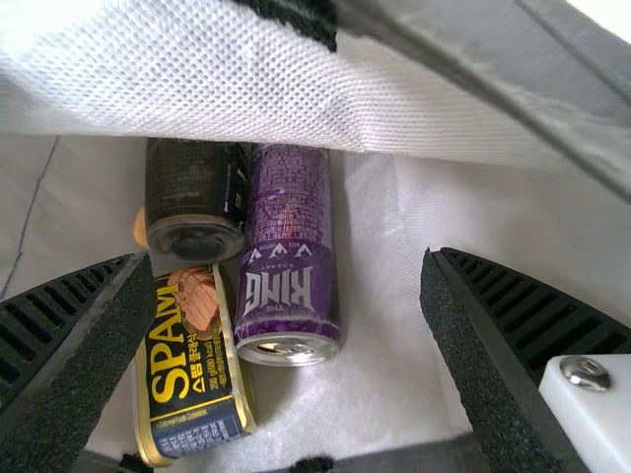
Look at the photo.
the tin located at column 191, row 391 width across = 5.0 centimeters
true length of the tin located at column 191, row 391 = 9.1 centimeters
depth to the tin located at column 191, row 391 = 18.5 centimeters
